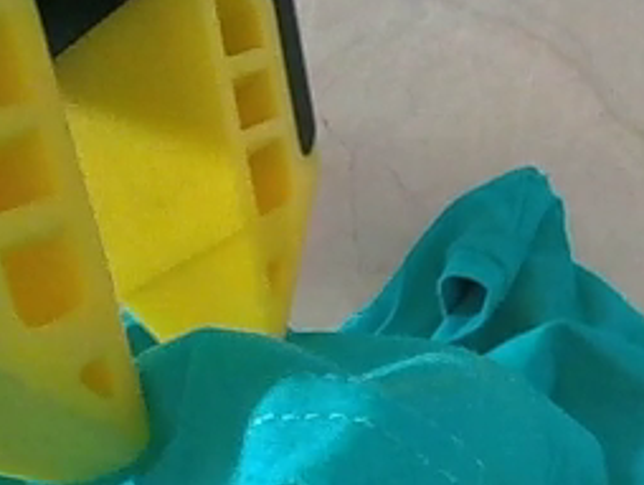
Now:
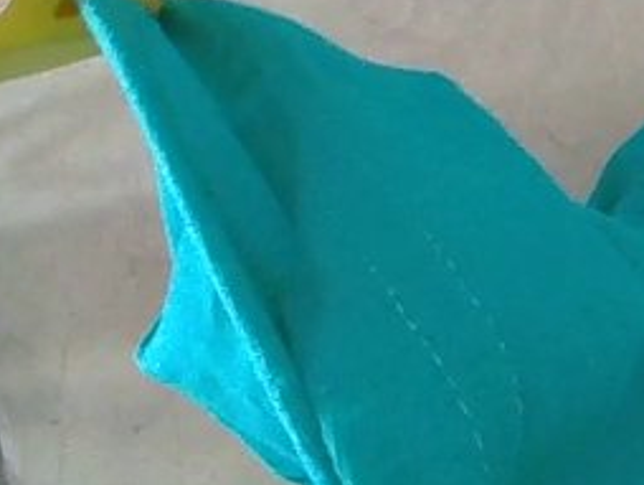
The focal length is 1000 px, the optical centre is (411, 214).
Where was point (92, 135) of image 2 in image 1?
out of view
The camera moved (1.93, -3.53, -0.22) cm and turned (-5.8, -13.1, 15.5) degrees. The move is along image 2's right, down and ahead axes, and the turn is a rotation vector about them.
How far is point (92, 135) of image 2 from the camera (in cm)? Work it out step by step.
Match in image 1: out of view, so can't triangulate
Estimated depth ≈ 47.0 cm
